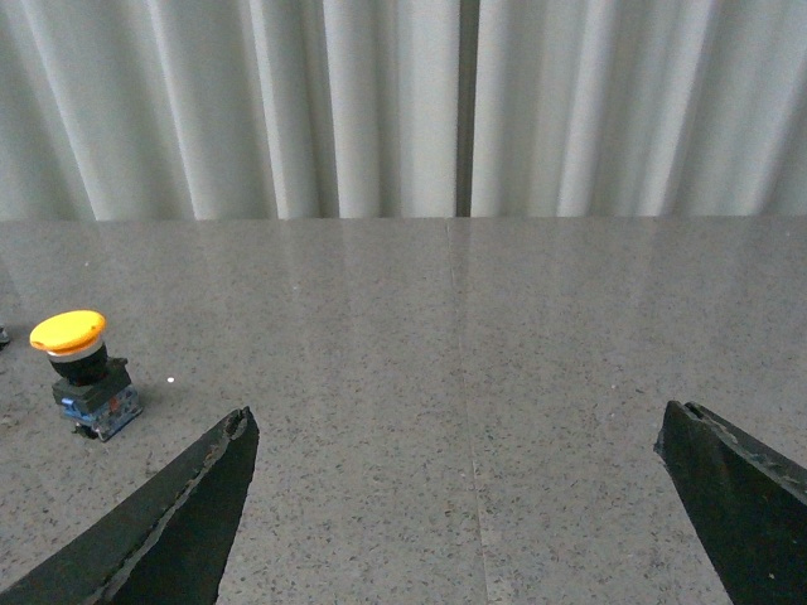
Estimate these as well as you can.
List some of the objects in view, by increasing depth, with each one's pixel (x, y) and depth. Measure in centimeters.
- blue bottle with orange cap: [95, 390], 29.7 cm
- gray curtain: [110, 109], 62.7 cm

